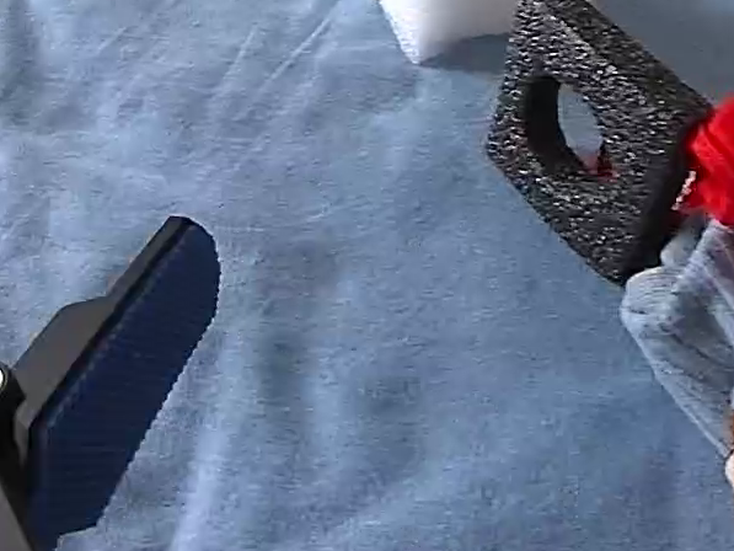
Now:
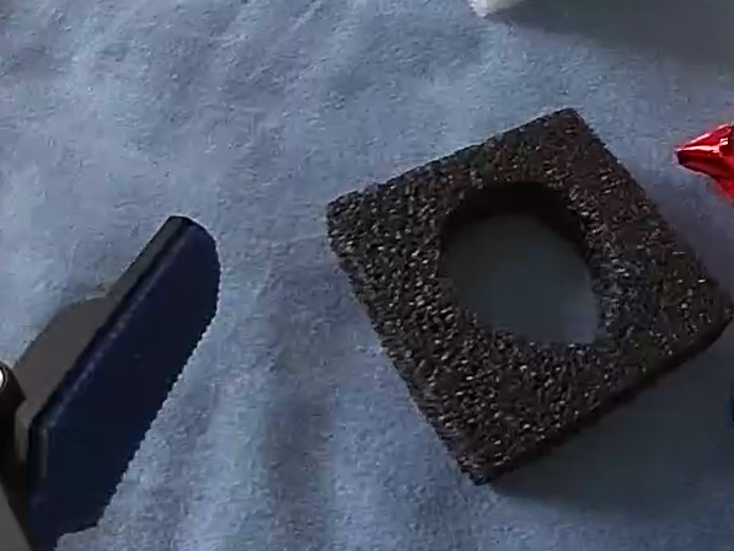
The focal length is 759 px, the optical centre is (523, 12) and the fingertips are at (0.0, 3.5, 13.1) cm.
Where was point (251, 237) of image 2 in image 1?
[245, 227]
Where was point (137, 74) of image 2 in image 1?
[151, 120]
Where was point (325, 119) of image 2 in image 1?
[297, 143]
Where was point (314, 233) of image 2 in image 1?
[290, 222]
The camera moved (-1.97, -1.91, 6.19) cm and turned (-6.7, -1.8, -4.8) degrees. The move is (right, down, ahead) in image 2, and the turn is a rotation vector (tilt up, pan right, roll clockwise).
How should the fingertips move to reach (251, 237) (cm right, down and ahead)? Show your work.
In image 1: (245, 227)
Lens distortion: significant, but it mostly cancels in the depth
Without the rotation = (245, 227) rotated by (6.7, 1.8, 4.8) degrees = (265, 110)
Disparity in y = 110 - 237 = -127 px
Pixels from centre = 110 - 12 = 98 px
Depth = (focal length * move down - pixels from centre * move ahead) / disparity = (759 * (-1.91) - 98 * 6.19) / (-127) = (-1449.69 - 606.62) / (-127) = -2056.31 / (-127) = 16.2 cm
Right of the camera ~ -6.3 cm
Down from the camera ~ 5.2 cm
Offset = (right, down, depth) - fingertips = (-6.3, 5.2, 16.2) - (0.0, 3.5, 13.1) = (-6.3, 1.7, 3.1) cm
Between the fingers? no
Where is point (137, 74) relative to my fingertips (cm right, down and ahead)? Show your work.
In image 1: (151, 120)
Lens distortion: significant, but it mostly cancels in the depth
Without the rotation = (151, 120) rotated by (6.7, 1.8, 4.8) degrees = (179, 0)
Disparity in y = 0 - 74 = -74 px
Pixels from centre = 0 - 12 = -12 px
Depth = (focal length * move down - pixels from centre * move ahead) / disparity = (759 * (-1.91) - (-12) * 6.19) / (-74) = (-1449.69 - (-74.28)) / (-74) = -1375.41 / (-74) = 18.6 cm
Right of the camera ~ -10.5 cm
Down from the camera ~ 1.7 cm
Offset = (right, down, depth) - fingertips = (-10.5, 1.7, 18.6) - (0.0, 3.5, 13.1) = (-10.5, -1.8, 5.5) cm
Between the fingers? no
